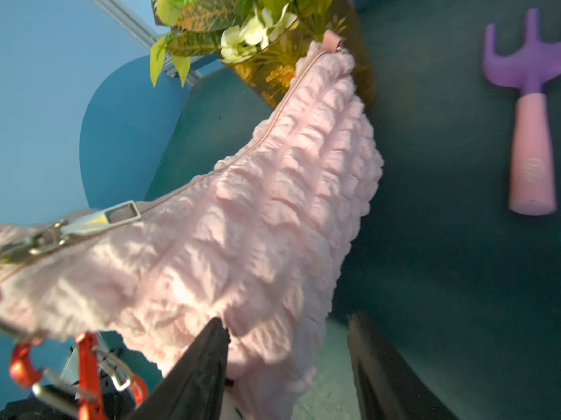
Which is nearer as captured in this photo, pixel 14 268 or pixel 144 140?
pixel 14 268

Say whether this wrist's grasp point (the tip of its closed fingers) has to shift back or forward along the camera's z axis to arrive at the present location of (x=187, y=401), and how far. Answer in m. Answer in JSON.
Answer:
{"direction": "back", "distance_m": 0.029}

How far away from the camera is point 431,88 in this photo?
287 millimetres

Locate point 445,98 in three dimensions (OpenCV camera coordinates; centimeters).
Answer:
(19.7, -12.4, 27.2)

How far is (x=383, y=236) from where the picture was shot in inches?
10.43

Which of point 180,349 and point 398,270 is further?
point 398,270

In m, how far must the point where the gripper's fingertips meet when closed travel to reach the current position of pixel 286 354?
0.032

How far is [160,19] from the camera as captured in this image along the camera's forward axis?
0.219 metres

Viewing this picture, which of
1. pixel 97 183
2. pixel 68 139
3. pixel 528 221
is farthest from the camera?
pixel 97 183

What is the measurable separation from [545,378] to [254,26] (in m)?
0.348

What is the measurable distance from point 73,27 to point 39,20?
58mm

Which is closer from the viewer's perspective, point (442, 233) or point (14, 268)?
point (14, 268)

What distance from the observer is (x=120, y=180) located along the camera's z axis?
666 mm

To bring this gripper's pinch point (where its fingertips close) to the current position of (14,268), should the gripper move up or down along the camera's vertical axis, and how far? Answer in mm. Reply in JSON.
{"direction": "up", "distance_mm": 25}

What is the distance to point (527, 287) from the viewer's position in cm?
18.7

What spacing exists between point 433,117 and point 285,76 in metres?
0.181

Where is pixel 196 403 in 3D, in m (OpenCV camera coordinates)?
(-0.026, 0.056, 0.076)

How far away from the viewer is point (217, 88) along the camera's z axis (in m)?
0.663

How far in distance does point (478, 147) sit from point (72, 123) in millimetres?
807

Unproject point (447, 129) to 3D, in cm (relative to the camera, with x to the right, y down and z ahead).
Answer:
(18.8, -8.5, 26.0)

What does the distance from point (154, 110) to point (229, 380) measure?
0.784 m

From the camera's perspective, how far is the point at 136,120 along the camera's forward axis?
677 mm

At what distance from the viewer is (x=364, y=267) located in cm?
26.6

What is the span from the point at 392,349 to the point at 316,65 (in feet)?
0.623

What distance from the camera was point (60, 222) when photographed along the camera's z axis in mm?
105

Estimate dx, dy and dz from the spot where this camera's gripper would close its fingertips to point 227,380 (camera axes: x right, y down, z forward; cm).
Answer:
(-2.5, 2.4, 0.9)

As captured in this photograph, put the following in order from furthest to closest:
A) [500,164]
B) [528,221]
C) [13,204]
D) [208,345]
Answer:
1. [13,204]
2. [500,164]
3. [528,221]
4. [208,345]
